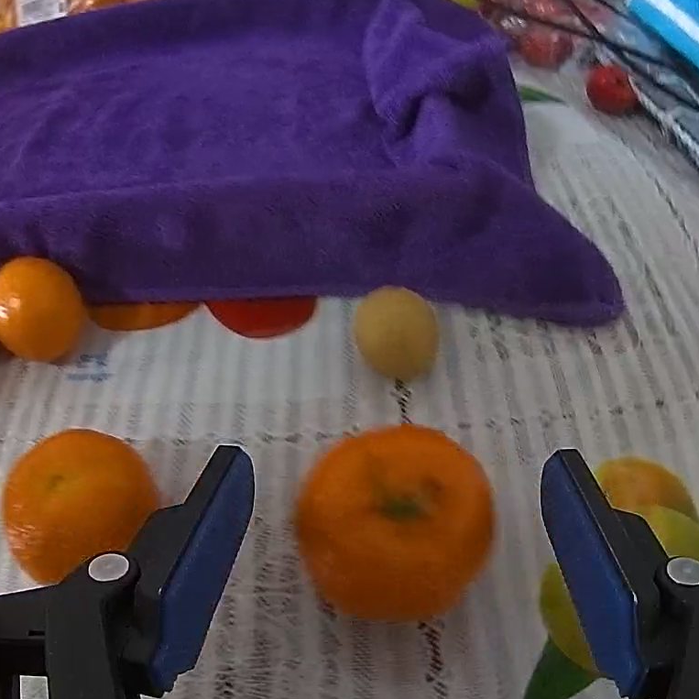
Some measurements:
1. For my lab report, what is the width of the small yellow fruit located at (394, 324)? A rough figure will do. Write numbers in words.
two centimetres
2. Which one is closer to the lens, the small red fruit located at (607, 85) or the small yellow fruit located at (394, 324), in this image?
the small yellow fruit
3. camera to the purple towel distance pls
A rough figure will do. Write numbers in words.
twenty-three centimetres
